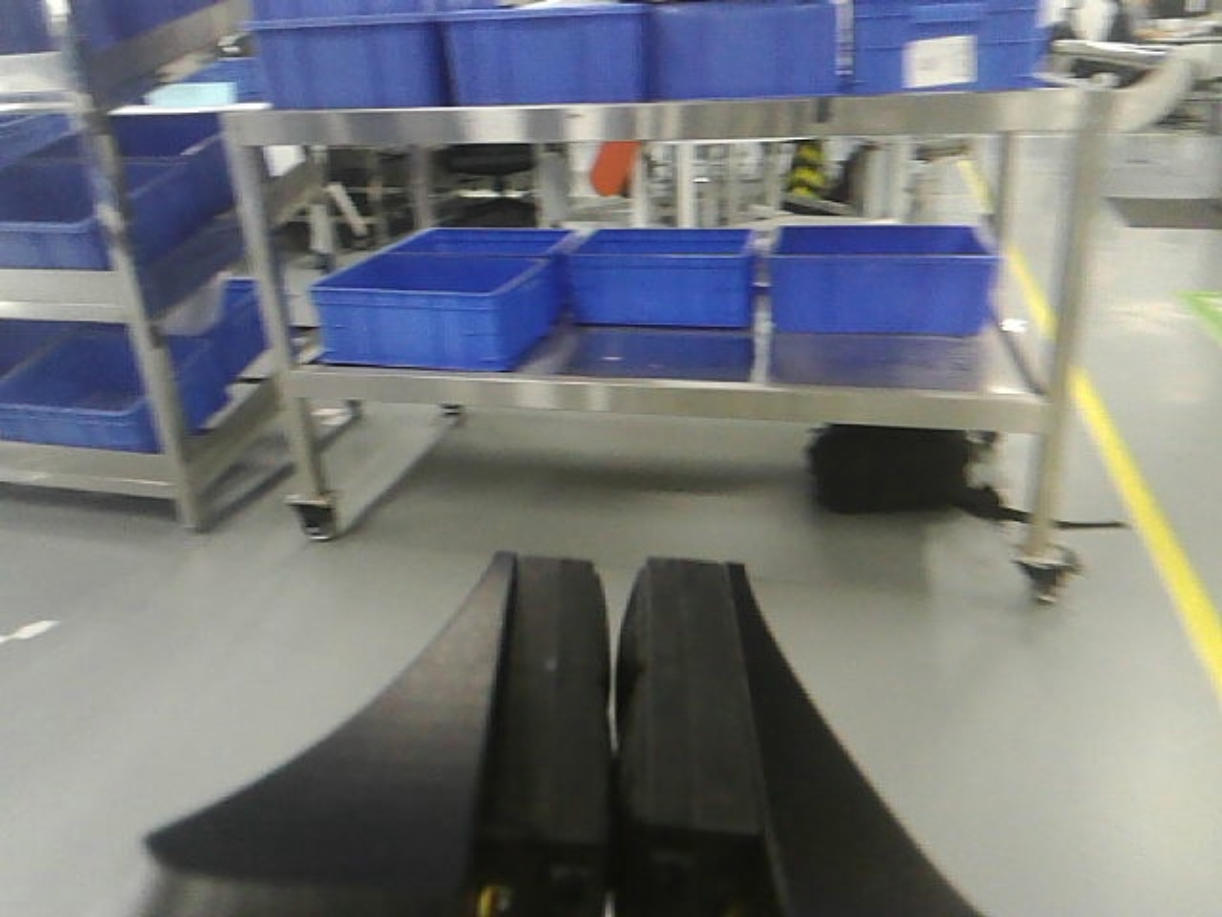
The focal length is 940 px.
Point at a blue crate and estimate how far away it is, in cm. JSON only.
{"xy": [842, 277], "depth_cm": 192.6}
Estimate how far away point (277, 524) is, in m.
2.108
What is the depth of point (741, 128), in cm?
153.2
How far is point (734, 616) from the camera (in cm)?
10.2
